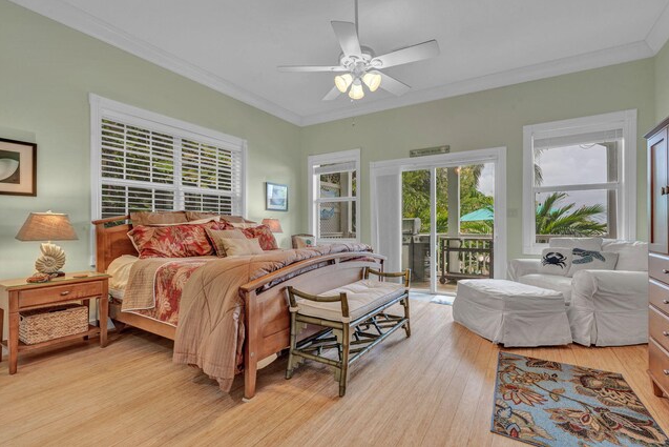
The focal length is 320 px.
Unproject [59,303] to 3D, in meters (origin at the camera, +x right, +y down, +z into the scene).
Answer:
(-2.13, 0.62, 2.46)

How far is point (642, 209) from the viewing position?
349 cm

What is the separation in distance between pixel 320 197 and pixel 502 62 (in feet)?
10.9

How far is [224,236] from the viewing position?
131 inches

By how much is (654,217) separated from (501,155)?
8.09 ft

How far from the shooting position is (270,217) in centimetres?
517

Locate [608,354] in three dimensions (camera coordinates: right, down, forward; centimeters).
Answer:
(222, 107, 259)

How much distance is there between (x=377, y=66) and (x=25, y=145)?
304cm

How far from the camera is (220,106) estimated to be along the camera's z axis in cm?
440

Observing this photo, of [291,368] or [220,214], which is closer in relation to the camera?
[291,368]

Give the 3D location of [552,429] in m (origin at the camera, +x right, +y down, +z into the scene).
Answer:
(1.13, 1.07, 1.65)

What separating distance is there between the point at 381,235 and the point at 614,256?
2811 mm

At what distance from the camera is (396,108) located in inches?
195

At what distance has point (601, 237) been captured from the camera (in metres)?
3.70

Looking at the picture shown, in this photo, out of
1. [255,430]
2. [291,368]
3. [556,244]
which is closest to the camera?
[255,430]

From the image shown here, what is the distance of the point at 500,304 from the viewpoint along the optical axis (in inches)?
111

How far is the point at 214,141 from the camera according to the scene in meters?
4.33

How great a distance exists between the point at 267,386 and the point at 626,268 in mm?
3496

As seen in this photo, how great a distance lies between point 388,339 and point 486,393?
3.43 feet

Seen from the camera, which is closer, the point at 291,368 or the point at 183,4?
the point at 291,368

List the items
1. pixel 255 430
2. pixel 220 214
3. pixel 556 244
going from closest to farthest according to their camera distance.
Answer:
pixel 255 430 → pixel 556 244 → pixel 220 214

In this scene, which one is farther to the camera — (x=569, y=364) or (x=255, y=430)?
(x=569, y=364)

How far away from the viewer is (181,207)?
3.97m
